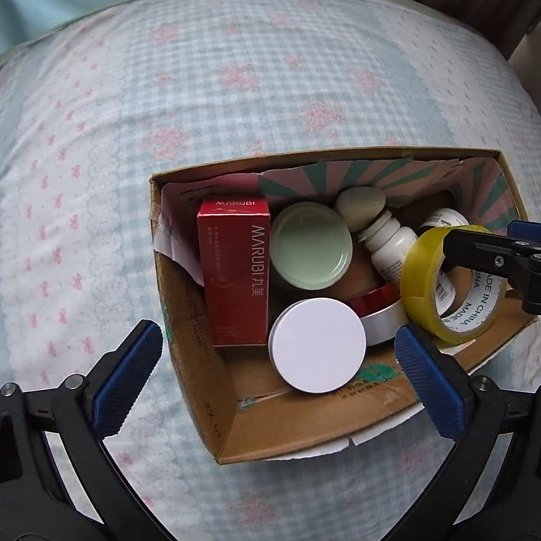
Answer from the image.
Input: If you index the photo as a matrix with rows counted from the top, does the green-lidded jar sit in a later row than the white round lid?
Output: no
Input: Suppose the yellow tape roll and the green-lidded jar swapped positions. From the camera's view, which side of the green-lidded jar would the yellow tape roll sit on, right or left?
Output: left
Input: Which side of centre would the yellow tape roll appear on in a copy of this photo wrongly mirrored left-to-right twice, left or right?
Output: right
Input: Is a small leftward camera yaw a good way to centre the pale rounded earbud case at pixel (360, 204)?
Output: no
